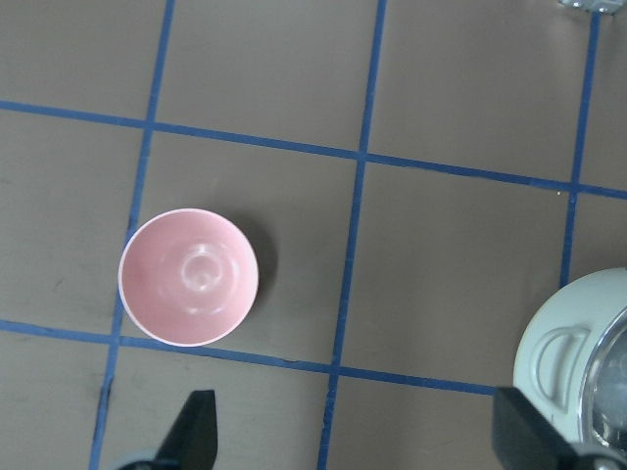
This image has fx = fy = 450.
Which of the surface at <88, 184> or the surface at <187, 404> is the shorter distance from the camera?
Answer:
The surface at <187, 404>
What is the direct line distance between the surface at <88, 184> and the surface at <278, 386>?
Answer:
About 0.306 m
Could you estimate how far the surface at <259, 211> is from the camera?
Answer:
About 0.505 m
please estimate depth for the surface at <149, 119>
Answer:
About 0.510 m
How far from the camera would you say the surface at <278, 386> is?
Answer:
About 0.493 m
Determine the distance from the surface at <252, 153> to the surface at <187, 404>.
Answer:
About 0.403 m
